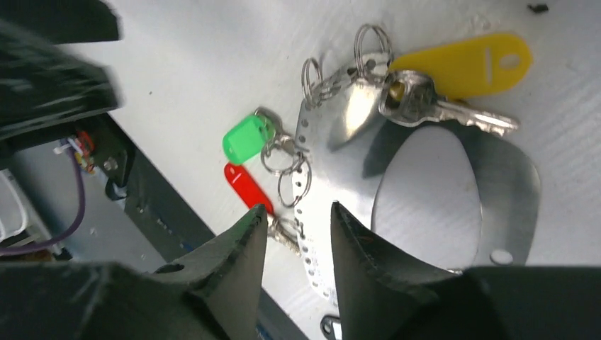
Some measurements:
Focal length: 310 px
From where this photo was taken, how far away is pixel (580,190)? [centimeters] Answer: 10.9
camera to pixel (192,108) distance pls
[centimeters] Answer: 21.2
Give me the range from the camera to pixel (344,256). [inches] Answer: 3.7
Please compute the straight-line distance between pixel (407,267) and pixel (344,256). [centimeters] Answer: 2.5
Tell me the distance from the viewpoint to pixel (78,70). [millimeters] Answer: 86
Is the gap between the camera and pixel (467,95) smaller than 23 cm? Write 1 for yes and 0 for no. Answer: 1
